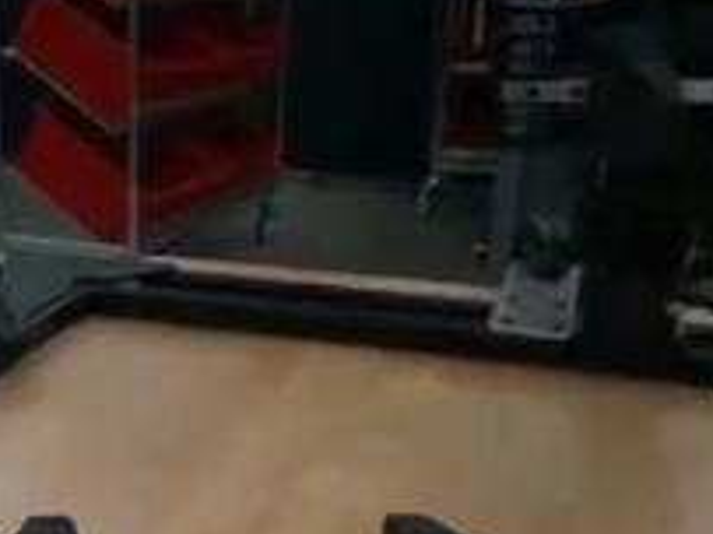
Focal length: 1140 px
Question: Estimate the camera's range to the point at [367, 22]. I need it in centimetres.
Answer: around 406.7 centimetres

Question: Depth of the point at [156, 198] from the viewer? I need it in centimetres.
Answer: around 304.2 centimetres

Question: Estimate depth: the point at [114, 426]. I need it in centimetres.
Answer: around 61.8 centimetres

Question: depth from camera for the point at [486, 335]
I need it in centimetres.
Answer: around 77.6 centimetres

Question: From where this photo was taken, how far away is the point at [251, 528]? I need it in centimetres.
Answer: around 51.4 centimetres

Question: Say whether the point at [648, 507] is located less than 40 centimetres from the camera that shot this.
Answer: no

Question: What's the straight distance from the point at [486, 335] over to the point at [648, 507]? I need it in centimetres.
Answer: around 22.4 centimetres

Question: Can you tell how far the point at [237, 490] is from the camera? I need it in centimetres.
Answer: around 55.5 centimetres

